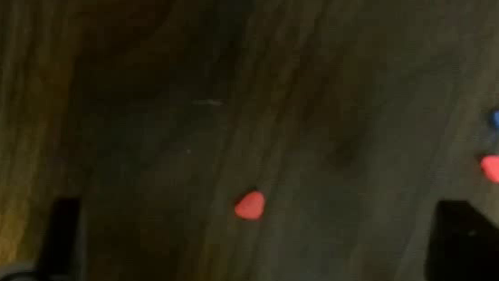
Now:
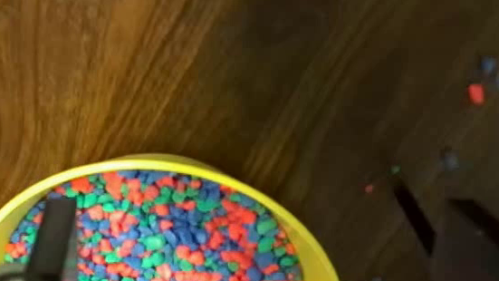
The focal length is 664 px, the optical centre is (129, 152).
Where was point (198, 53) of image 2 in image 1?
[32, 210]
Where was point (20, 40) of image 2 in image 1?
out of view
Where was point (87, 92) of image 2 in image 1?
out of view
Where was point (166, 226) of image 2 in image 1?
out of view
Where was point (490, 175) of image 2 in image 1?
out of view
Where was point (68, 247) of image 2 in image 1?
on the gripper
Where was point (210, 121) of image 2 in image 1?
out of view
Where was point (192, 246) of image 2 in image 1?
out of view
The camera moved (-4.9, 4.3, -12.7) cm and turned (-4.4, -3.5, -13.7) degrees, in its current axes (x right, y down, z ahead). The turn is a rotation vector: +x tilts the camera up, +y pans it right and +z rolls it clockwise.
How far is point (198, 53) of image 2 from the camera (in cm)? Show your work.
Match in image 1: (32, 210)
Lens distortion: small
With the camera's turn undone = (32, 210) rotated by (4.4, 3.5, 13.7) degrees = (68, 140)
Parallax in x = 68 - 198 = -130 px
Pixels from centre = 68 - 129 = -61 px
Depth = (focal length * move right - pixels from centre * move ahead) / parallax = (664 * (-4.9) - (-61) * (-12.7)) / (-130) = (-3253.6 - 774.7) / (-130) = -4028.3 / (-130) = 31.0 cm
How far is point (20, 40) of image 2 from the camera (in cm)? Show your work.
Match in image 1: out of view, so can't triangulate
Depth: about 31.8 cm
